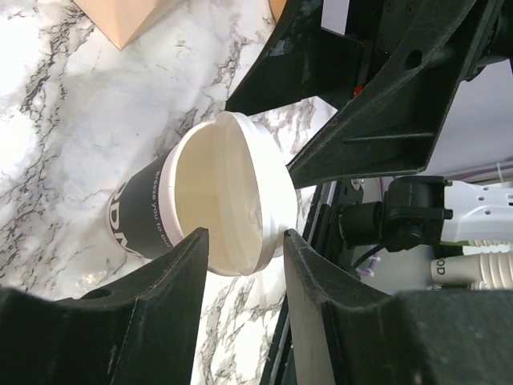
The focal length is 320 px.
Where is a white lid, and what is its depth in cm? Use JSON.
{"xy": [255, 188], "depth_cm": 14.3}
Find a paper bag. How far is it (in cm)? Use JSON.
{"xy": [122, 19], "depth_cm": 24.0}
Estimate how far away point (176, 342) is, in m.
0.086
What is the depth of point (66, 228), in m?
0.214
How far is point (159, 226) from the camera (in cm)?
16.8
